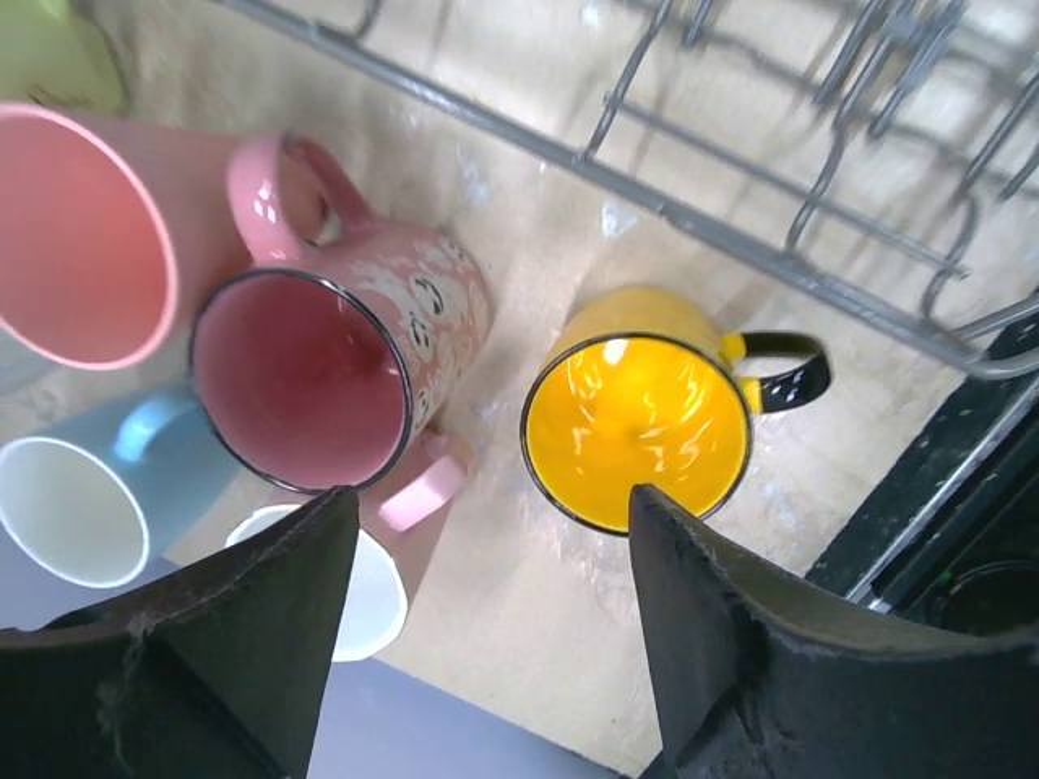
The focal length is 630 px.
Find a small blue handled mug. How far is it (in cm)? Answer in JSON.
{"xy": [117, 523], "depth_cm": 33.3}
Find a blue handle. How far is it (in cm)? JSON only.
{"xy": [174, 401], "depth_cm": 28.0}
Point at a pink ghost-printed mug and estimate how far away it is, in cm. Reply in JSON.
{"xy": [330, 349], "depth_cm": 29.9}
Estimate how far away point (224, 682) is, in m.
0.081
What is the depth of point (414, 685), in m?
0.445
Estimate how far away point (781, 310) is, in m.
0.296
